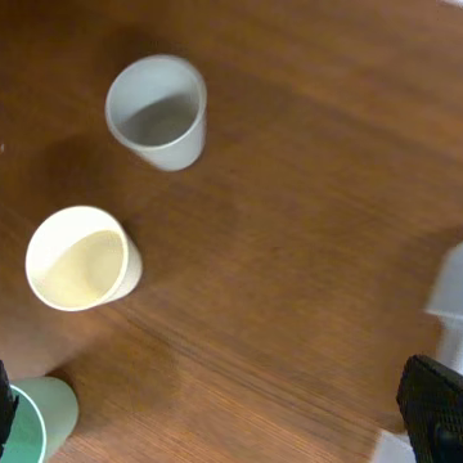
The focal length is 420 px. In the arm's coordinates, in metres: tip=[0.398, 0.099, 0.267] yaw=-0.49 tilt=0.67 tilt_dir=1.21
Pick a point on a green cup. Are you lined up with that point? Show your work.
Green cup: pixel (45, 419)
Going straight down, the gripper lands at: (242, 337)
Gap right in the image ≈ -0.139 m
Gap up in the image ≈ -0.057 m
Image right, in the arm's axes = (cos(yaw), sin(yaw)) = (cos(-0.49), sin(-0.49)) = (0.882, -0.471)
Image up, in the arm's axes = (-sin(yaw), cos(yaw)) = (0.471, 0.882)
Move = gap right * image right + gap up * image up = -0.139 * (0.882, -0.471) + (-0.057) * (0.471, 0.882) = (-0.149, 0.015) m
New position = tip + move = (0.398, 0.099) + (-0.149, 0.015) = (0.249, 0.114) m
Length of the move = sqrt((-0.149)^2 + 0.015^2) = 0.150 m
Lined up (within 0.02 m)? 0.150 >= 0.02, so no
